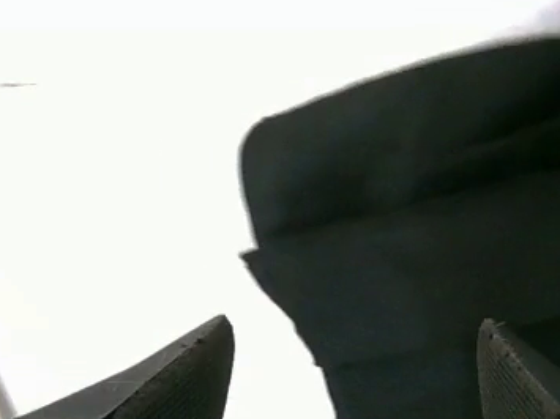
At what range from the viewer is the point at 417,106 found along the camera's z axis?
0.223 m

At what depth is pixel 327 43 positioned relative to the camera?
23.3 centimetres

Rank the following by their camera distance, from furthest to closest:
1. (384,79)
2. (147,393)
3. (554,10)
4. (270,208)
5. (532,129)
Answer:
(270,208), (384,79), (554,10), (532,129), (147,393)

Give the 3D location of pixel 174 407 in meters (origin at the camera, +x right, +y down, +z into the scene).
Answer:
(-0.018, 0.034, 0.107)

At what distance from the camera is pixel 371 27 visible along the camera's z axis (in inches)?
8.92

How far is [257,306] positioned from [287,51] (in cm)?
10.7

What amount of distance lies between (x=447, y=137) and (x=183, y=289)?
135mm

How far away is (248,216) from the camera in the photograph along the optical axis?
0.258 meters

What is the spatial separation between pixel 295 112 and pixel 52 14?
0.106m

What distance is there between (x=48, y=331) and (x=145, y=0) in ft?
0.534

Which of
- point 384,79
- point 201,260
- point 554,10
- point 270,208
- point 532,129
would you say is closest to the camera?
point 532,129

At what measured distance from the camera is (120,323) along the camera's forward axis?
11.72 inches

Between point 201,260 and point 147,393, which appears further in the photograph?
point 201,260

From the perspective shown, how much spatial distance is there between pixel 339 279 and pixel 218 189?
7.7 cm

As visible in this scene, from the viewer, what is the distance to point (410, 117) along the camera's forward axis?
0.225 metres

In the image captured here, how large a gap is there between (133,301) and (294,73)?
0.423 ft

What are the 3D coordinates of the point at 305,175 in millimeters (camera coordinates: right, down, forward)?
(10, -13, 243)

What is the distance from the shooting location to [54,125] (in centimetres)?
28.1

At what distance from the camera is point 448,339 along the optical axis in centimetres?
19.5

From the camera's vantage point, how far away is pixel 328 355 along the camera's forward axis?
0.730 ft

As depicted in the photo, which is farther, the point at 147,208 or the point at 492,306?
the point at 147,208

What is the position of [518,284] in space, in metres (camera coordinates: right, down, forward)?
(0.072, 0.022, 0.178)
